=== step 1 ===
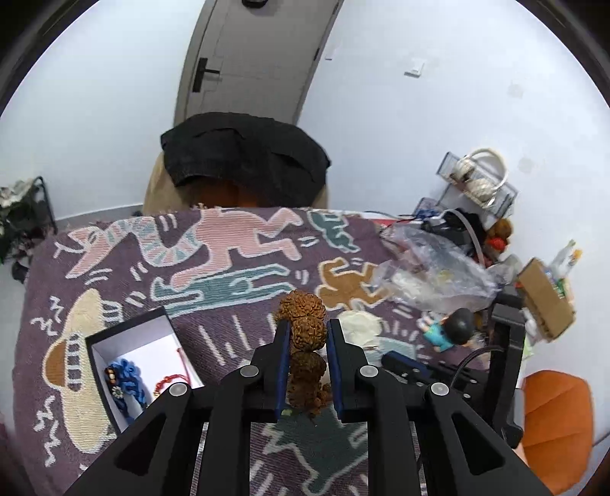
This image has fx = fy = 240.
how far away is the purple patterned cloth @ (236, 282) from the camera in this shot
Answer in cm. 34.2
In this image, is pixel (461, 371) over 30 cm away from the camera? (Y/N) N
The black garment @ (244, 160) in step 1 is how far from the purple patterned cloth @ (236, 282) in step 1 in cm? 37.7
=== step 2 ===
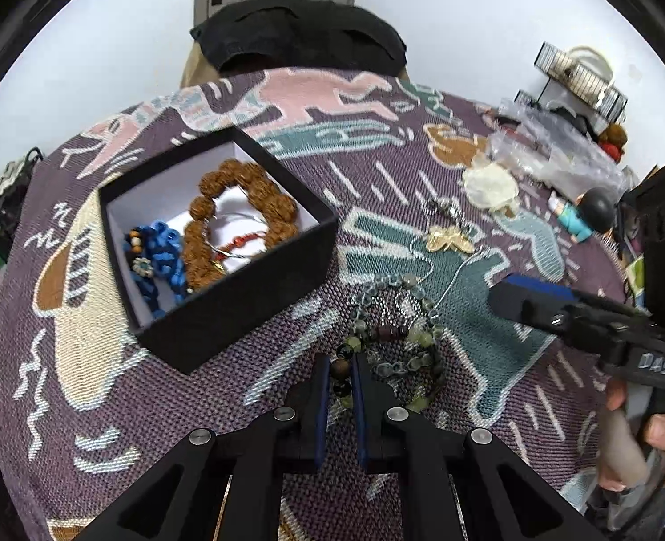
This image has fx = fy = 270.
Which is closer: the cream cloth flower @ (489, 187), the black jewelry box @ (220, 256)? black jewelry box
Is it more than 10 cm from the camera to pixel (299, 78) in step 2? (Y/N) Y
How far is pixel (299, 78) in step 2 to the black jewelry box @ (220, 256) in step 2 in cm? 29.9
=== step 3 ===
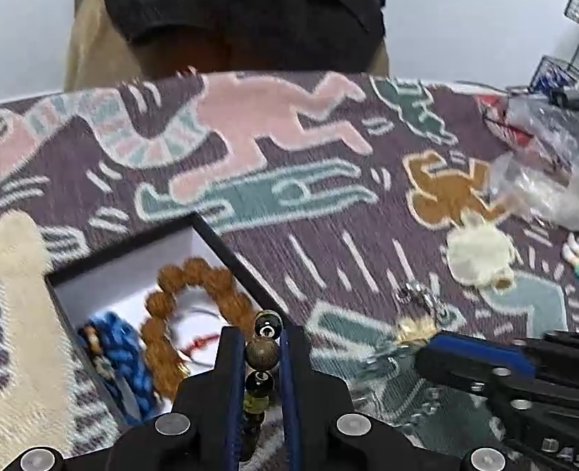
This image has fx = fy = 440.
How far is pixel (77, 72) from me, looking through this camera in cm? 54.7
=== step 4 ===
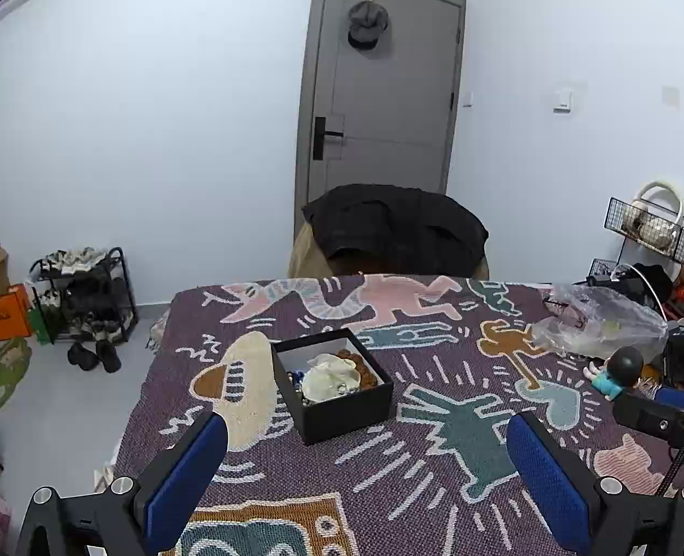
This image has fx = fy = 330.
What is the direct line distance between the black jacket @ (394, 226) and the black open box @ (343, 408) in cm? 60.5
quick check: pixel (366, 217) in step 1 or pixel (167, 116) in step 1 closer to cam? pixel (366, 217) in step 1
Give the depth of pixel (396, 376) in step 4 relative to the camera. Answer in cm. 43.2
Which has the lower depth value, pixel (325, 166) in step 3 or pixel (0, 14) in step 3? pixel (325, 166) in step 3
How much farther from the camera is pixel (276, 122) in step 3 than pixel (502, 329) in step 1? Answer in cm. 33.5
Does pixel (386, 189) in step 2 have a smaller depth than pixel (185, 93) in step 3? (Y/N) Y
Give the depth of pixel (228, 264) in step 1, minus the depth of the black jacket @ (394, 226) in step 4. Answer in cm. -48.3
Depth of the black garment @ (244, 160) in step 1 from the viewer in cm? 56.1
